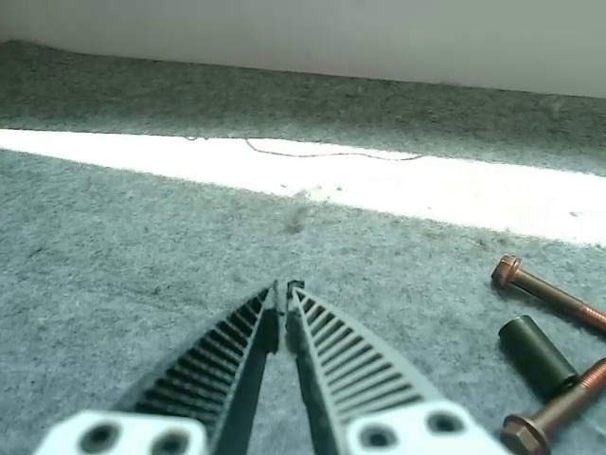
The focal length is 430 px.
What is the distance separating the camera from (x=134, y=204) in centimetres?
30.4

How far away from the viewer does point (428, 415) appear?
0.07 metres

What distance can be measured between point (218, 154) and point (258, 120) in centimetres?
5.8

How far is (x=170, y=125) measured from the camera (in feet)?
1.24

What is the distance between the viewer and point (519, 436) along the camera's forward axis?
176 mm

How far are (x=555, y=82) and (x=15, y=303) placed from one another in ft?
1.55

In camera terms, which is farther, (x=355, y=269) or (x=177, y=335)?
(x=355, y=269)

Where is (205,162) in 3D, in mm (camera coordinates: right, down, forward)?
(-77, -51, 339)

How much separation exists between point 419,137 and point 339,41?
14.1 cm

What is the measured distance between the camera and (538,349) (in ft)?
0.67

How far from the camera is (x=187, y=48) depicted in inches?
18.39

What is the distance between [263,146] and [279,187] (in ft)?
0.18

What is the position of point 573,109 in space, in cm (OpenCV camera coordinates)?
(24.8, -10.7, 39.3)

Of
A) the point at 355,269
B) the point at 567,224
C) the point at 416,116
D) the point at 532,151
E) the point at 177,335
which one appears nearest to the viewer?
the point at 177,335

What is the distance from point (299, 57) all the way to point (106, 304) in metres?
0.32

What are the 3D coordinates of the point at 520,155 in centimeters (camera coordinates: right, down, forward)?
(17.3, -5.6, 34.1)

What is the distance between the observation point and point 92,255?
10.59 inches

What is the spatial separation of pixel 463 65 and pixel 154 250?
1.098 feet

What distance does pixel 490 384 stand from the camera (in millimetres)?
207

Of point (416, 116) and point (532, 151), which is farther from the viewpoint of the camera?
point (416, 116)

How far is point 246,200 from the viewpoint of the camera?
305 millimetres

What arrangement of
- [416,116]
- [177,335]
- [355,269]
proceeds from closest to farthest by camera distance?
[177,335] → [355,269] → [416,116]

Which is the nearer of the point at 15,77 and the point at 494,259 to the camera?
the point at 494,259
